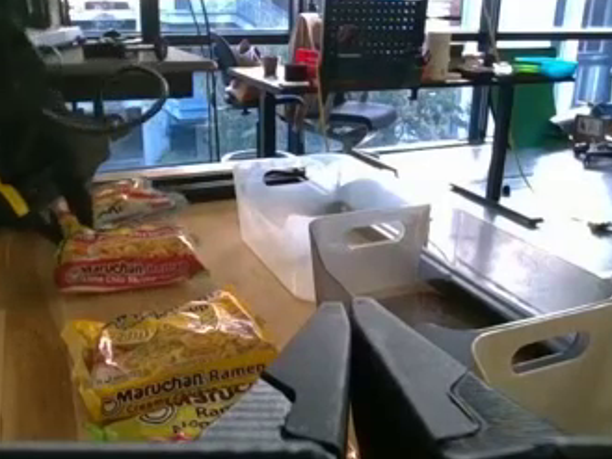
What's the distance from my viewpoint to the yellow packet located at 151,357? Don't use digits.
Fifteen inches.
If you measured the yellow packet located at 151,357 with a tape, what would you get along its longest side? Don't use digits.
Five inches.
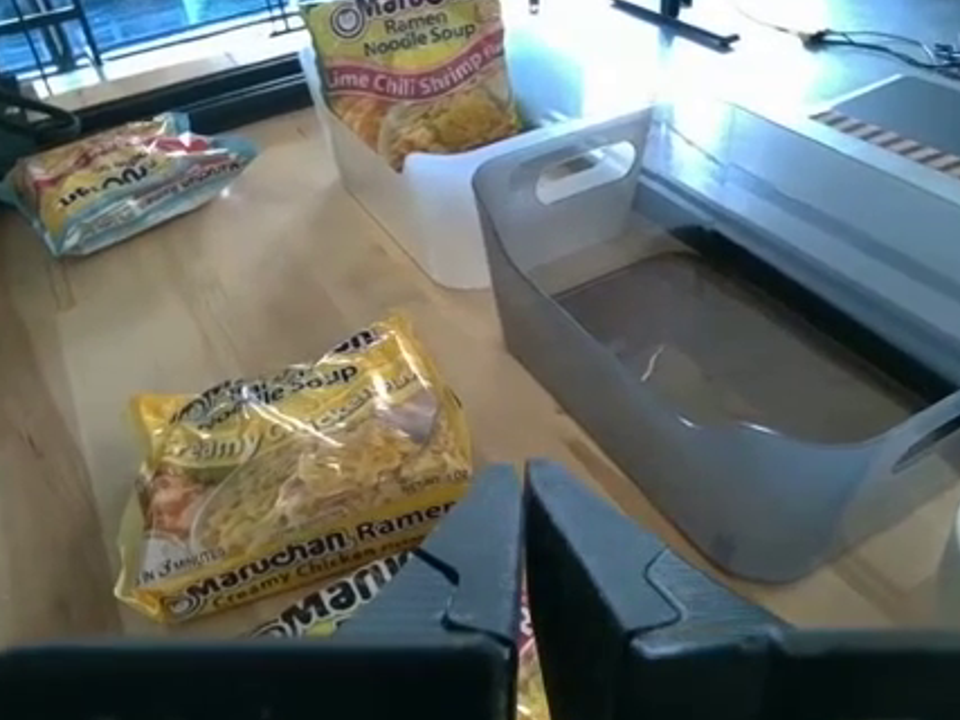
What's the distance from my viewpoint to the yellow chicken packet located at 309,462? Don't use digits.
Ten inches.
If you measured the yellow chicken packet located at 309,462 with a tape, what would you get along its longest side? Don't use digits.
Five inches.
